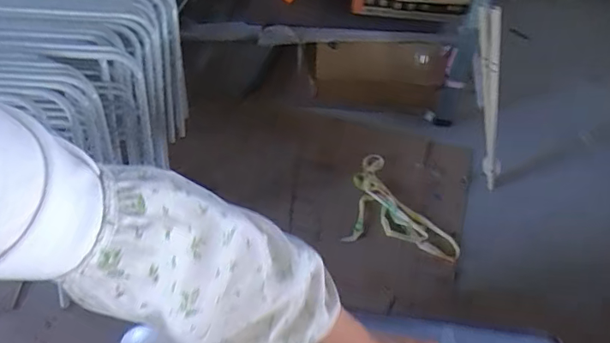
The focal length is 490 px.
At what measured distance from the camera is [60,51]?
1.362 metres

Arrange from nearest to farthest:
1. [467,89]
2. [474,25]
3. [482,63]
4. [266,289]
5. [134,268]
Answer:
[134,268], [266,289], [482,63], [474,25], [467,89]

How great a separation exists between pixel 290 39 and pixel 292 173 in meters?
0.516

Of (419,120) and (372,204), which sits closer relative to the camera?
(372,204)

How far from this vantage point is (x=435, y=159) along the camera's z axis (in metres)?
1.650

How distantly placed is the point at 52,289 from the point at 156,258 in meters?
1.128

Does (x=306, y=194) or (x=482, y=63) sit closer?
(x=482, y=63)

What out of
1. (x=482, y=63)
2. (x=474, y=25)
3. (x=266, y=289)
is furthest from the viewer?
(x=474, y=25)

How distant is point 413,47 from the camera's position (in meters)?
1.803

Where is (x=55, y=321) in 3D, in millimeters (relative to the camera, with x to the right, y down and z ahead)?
(-631, 378, 1228)

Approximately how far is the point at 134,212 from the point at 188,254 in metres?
0.051

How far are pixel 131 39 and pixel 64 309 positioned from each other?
0.797 metres

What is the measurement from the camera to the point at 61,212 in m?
0.270

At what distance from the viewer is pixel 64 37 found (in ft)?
4.530

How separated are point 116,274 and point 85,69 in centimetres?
120.8

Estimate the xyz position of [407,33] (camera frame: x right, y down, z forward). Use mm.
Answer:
(391, -525, 1855)

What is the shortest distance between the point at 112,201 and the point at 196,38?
2579mm

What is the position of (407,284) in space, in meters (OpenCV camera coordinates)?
(0.260, 0.286, 1.234)

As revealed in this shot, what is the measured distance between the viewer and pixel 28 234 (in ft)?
0.851

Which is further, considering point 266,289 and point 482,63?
point 482,63

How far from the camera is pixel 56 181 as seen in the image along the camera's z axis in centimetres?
26.7

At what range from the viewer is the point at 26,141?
25.8 cm

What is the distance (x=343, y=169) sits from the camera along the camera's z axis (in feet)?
5.610
